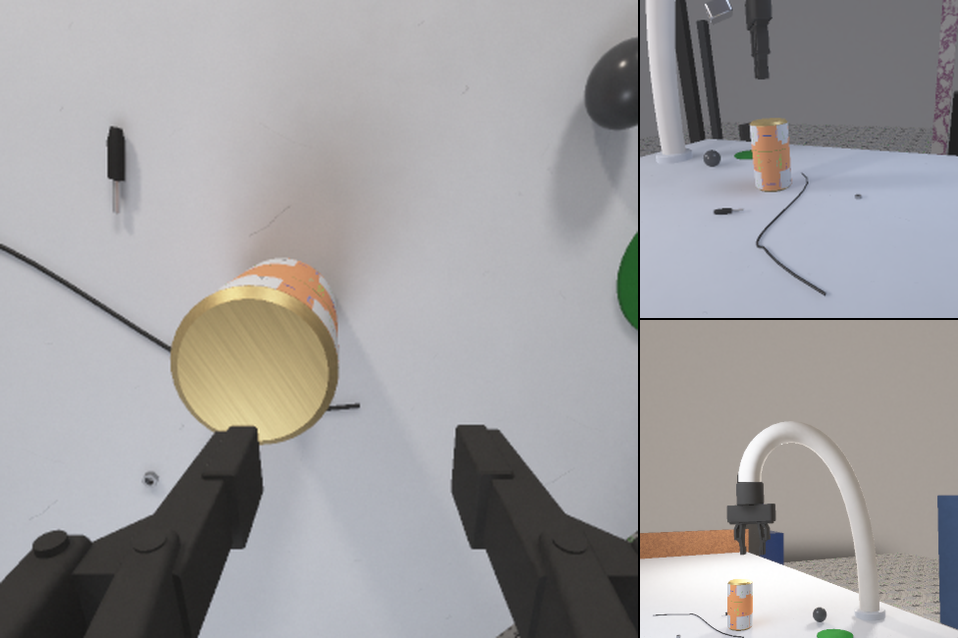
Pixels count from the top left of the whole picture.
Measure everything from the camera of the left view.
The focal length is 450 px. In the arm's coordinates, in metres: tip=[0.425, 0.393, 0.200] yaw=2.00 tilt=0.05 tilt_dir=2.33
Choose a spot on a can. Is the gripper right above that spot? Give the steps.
Can: pixel (260, 352)
Where the gripper would land: (342, 307)
Gap right in the image ≈ -0.033 m
Gap up in the image ≈ 0.006 m (as if seen from straight overhead; perspective puts the point's pixel below the landing spot)
Image right, in the arm's axes = (cos(yaw), sin(yaw)) = (cos(2.00), sin(2.00)) = (-0.416, 0.909)
Image up, in the arm's axes = (-sin(yaw), cos(yaw)) = (-0.909, -0.416)
Move = gap right × image right + gap up × image up = -0.033 × (-0.416, 0.909) + 0.006 × (-0.909, -0.416) = (0.008, -0.032) m
Target = tip + move = (0.425, 0.393) + (0.008, -0.032) = (0.433, 0.361) m
Distance to move = √(0.008² + (-0.032)²) = 0.033 m
Lined up (within 0.02 m)? 0.033 ≥ 0.02, so no
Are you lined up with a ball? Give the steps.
Ball: pixel (630, 82)
Where the gripper would land: (342, 307)
Gap right in the image ≈ 0.138 m
Gap up in the image ≈ 0.112 m
Image right, in the arm's axes = (cos(yaw), sin(yaw)) = (cos(2.00), sin(2.00)) = (-0.416, 0.909)
Image up, in the arm's axes = (-sin(yaw), cos(yaw)) = (-0.909, -0.416)
Move = gap right × image right + gap up × image up = 0.138 × (-0.416, 0.909) + 0.112 × (-0.909, -0.416) = (-0.159, 0.079) m
Target = tip + move = (0.425, 0.393) + (-0.159, 0.079) = (0.266, 0.472) m
Distance to move = √((-0.159)² + 0.079²) = 0.178 m
Lined up (within 0.02 m)? 0.178 ≥ 0.02, so no
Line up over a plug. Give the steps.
Plug: pixel (116, 164)
Where the gripper would land: (342, 307)
Gap right in the image ≈ -0.124 m
Gap up in the image ≈ 0.083 m
Image right, in the arm's axes = (cos(yaw), sin(yaw)) = (cos(2.00), sin(2.00)) = (-0.416, 0.909)
Image up, in the arm's axes = (-sin(yaw), cos(yaw)) = (-0.909, -0.416)
Move = gap right × image right + gap up × image up = -0.124 × (-0.416, 0.909) + 0.083 × (-0.909, -0.416) = (-0.024, -0.147) m
Target = tip + move = (0.425, 0.393) + (-0.024, -0.147) = (0.401, 0.246) m
Distance to move = √((-0.024)² + (-0.147)²) = 0.149 m
Already lined up (within 0.02 m)? 0.149 ≥ 0.02, so no
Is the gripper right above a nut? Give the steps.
Nut: pixel (151, 483)
Where the gripper would land: (342, 307)
Gap right in the image ≈ -0.141 m
Gap up in the image ≈ -0.125 m
Image right, in the arm's axes = (cos(yaw), sin(yaw)) = (cos(2.00), sin(2.00)) = (-0.416, 0.909)
Image up, in the arm's axes = (-sin(yaw), cos(yaw)) = (-0.909, -0.416)
Move = gap right × image right + gap up × image up = -0.141 × (-0.416, 0.909) + (-0.125) × (-0.909, -0.416) = (0.172, -0.076) m
Target = tip + move = (0.425, 0.393) + (0.172, -0.076) = (0.597, 0.317) m
Distance to move = √(0.172² + (-0.076)²) = 0.188 m
Lined up (within 0.02 m)? 0.188 ≥ 0.02, so no
